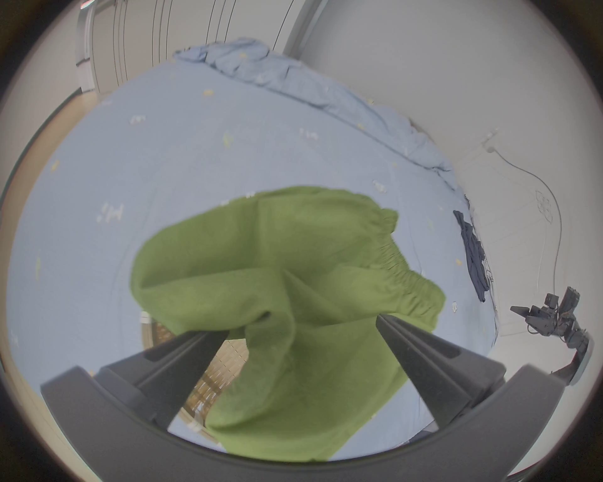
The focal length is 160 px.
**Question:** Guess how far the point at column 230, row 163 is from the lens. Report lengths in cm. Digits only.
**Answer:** 24.6

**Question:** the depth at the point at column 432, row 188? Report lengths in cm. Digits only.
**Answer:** 59.6

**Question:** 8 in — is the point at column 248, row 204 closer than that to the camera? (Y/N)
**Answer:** Y

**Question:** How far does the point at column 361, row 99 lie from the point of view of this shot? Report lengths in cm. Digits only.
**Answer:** 49.1

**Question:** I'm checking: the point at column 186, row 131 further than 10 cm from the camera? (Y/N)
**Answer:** Y

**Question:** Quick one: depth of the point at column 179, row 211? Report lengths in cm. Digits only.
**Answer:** 18.9

